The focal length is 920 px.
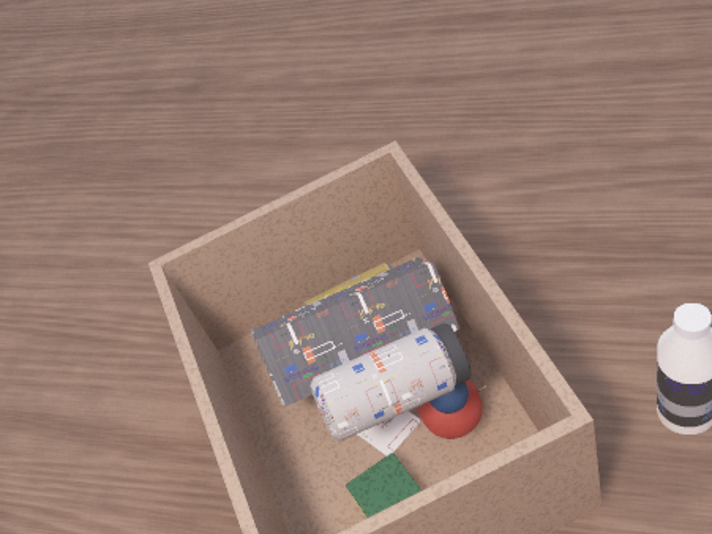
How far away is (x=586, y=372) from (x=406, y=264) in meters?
0.22

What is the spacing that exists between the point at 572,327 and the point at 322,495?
1.067 feet

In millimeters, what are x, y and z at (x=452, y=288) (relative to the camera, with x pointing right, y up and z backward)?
(107, -24, -1028)

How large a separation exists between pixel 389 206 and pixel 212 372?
0.28m

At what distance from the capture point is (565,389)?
2.519ft

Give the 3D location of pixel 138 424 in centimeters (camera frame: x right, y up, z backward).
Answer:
(-25.7, -18.6, -106.9)

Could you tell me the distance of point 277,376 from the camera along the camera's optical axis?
3.024 feet

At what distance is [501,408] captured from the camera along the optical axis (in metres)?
0.96

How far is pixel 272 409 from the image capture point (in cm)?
103.1

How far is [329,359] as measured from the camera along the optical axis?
930mm

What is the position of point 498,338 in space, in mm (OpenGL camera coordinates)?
(140, -71, -906)

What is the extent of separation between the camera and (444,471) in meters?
0.93

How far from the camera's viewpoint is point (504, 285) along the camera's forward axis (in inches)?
41.83

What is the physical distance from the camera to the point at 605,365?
0.96m

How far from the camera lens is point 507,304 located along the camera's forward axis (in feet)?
2.74

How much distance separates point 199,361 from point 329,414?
0.17 metres
